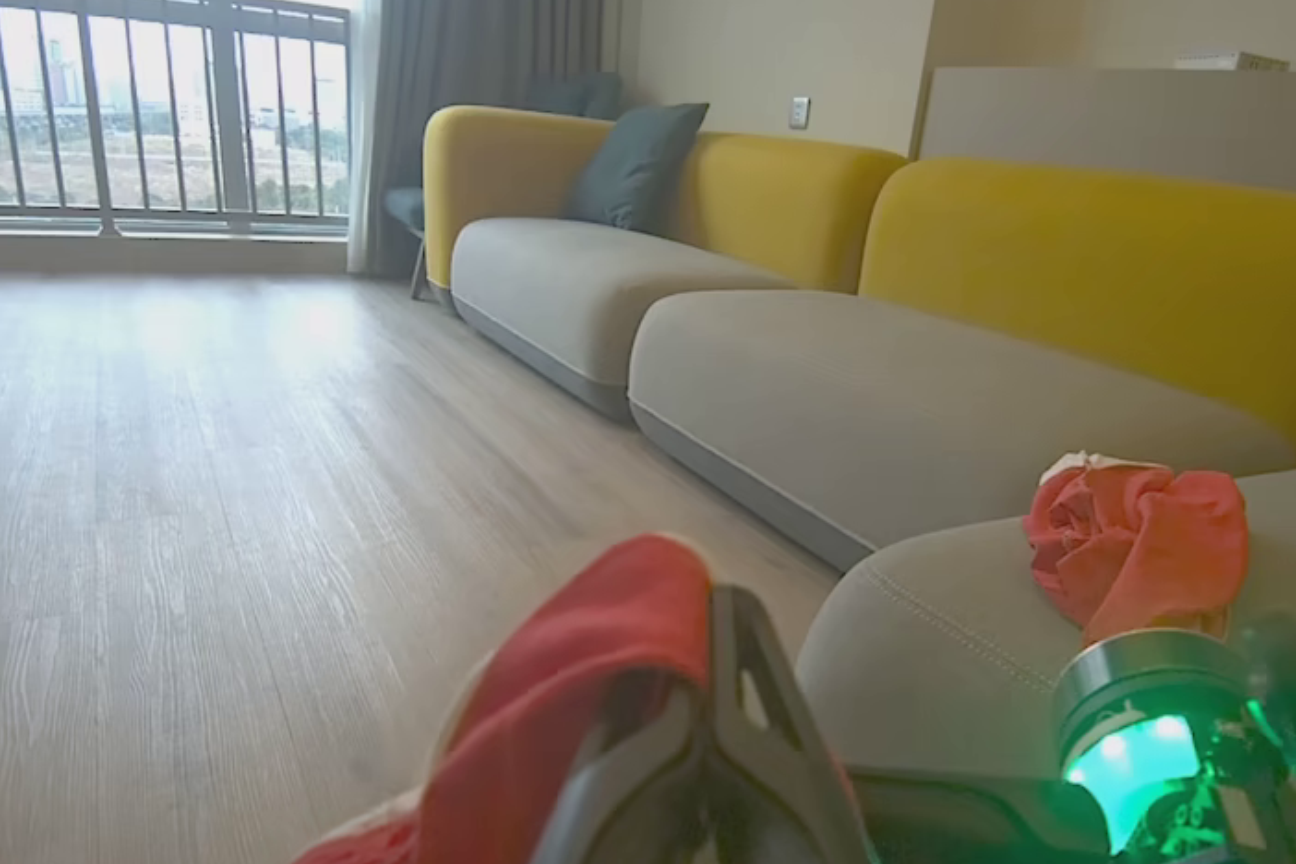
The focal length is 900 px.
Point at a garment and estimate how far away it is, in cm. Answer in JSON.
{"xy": [1141, 536], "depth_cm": 60.6}
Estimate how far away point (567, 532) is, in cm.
155.1
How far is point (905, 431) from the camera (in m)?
1.27
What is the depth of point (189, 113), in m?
3.30
